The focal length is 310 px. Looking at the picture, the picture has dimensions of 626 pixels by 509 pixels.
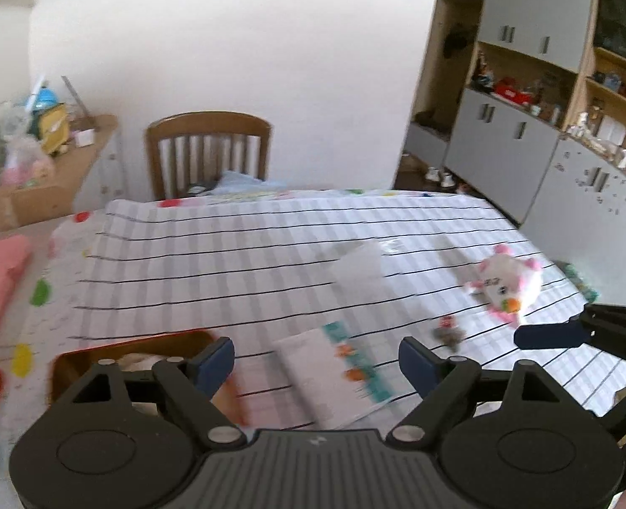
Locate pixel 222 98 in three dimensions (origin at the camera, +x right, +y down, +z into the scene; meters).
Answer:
(-0.338, -0.587, 1.044)

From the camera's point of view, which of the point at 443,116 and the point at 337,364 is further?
the point at 443,116

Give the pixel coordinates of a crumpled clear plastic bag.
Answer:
(358,264)

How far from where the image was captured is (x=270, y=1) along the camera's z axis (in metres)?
0.852

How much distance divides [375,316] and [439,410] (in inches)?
13.67

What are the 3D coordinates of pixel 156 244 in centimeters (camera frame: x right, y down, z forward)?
(-24.8, -1.7, 45.5)

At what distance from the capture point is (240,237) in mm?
501

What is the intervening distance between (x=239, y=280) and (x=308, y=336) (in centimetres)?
13.8

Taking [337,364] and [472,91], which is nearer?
[337,364]

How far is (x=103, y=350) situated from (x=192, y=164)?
1.020 metres

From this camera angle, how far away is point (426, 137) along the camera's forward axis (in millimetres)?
2833

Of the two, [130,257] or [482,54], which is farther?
[482,54]

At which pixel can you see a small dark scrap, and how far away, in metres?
(448, 333), 0.382 metres

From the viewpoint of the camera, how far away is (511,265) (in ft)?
1.371

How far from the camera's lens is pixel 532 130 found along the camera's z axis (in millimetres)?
1754

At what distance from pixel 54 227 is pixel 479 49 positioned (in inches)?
118.36

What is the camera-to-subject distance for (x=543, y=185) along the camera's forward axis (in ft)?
5.819

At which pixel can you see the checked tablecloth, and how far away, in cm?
(236, 247), 47.9 cm

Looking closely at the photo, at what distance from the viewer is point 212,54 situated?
920 millimetres

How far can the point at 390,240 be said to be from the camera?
1.819 feet

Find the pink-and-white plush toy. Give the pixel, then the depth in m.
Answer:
(509, 281), 0.409 m

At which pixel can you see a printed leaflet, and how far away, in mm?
[337, 378], 302 mm
